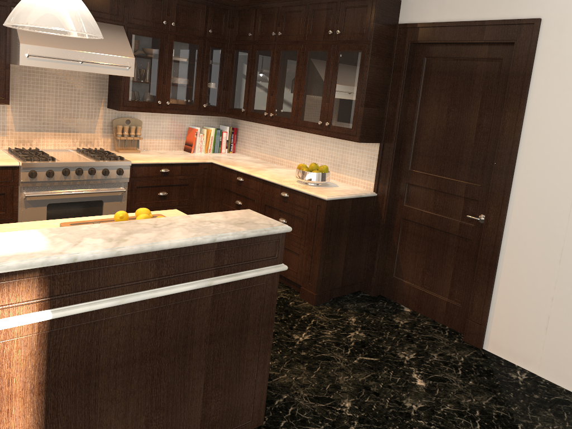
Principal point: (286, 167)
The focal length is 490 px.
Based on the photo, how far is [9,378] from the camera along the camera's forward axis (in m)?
1.58

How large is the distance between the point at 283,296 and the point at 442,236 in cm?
139

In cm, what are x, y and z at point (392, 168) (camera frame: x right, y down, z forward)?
(90, 1, 416)

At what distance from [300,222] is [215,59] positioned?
2177 millimetres

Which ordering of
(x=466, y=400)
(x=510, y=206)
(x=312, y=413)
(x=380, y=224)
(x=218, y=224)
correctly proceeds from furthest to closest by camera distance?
(x=380, y=224) > (x=510, y=206) > (x=466, y=400) > (x=312, y=413) > (x=218, y=224)

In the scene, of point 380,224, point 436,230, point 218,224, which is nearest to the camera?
point 218,224

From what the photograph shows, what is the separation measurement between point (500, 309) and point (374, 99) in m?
1.85

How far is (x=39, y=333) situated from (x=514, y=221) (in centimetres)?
298

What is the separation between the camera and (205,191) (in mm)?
5149

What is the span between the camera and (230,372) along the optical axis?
2196 mm

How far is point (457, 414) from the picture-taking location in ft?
9.11

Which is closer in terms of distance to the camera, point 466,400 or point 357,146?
point 466,400

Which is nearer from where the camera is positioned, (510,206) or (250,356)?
(250,356)

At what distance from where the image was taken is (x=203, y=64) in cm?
520

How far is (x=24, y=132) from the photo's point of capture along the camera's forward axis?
4.49 metres

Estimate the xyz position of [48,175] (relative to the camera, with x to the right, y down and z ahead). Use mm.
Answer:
(-1943, 64, 4041)

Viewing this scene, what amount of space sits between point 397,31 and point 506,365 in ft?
8.65

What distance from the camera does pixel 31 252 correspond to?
159cm

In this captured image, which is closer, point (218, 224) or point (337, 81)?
point (218, 224)

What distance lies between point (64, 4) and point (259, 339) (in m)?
1.59

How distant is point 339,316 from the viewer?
3.87 meters

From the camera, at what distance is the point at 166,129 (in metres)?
5.39

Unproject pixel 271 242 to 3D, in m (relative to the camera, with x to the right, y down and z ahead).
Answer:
(-0.06, 0.34, 2.21)
